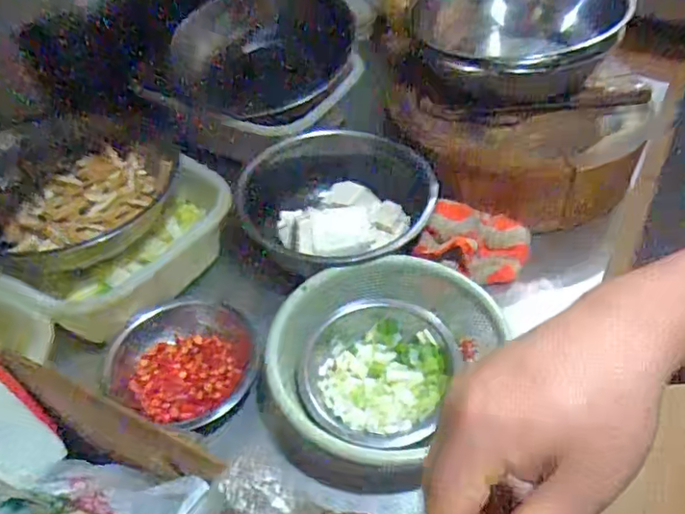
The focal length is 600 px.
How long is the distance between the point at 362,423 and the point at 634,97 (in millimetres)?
622

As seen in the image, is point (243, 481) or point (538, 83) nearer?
point (243, 481)

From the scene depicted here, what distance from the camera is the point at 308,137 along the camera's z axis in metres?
0.83

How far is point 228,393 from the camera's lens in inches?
25.37

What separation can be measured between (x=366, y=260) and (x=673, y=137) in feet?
1.65

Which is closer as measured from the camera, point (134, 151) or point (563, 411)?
point (563, 411)

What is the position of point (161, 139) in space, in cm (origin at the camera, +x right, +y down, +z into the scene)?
(-24.9, -16.2, 82.7)

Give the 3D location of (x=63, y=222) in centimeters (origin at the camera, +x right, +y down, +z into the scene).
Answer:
(-32.8, -4.0, 71.1)

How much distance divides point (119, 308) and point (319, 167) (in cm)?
33.3

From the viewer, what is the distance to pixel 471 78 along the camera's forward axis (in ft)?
2.57

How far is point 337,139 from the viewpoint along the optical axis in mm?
836

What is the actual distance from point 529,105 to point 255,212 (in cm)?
40.9

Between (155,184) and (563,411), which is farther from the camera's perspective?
(155,184)

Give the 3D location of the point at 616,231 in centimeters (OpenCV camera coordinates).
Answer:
(37.8, -3.5, 82.3)

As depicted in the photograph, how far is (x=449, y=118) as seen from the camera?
0.83m

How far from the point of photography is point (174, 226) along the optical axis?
77.3 cm

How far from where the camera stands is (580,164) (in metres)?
0.82

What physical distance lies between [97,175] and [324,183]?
303 mm

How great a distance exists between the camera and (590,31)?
0.91 metres

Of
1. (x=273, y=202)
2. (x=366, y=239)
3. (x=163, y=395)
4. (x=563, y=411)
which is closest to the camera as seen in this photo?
(x=563, y=411)

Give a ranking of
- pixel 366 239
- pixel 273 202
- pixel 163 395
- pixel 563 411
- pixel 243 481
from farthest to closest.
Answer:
pixel 273 202, pixel 366 239, pixel 163 395, pixel 243 481, pixel 563 411

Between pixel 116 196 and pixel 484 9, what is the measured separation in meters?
0.64

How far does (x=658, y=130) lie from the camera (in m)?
0.86
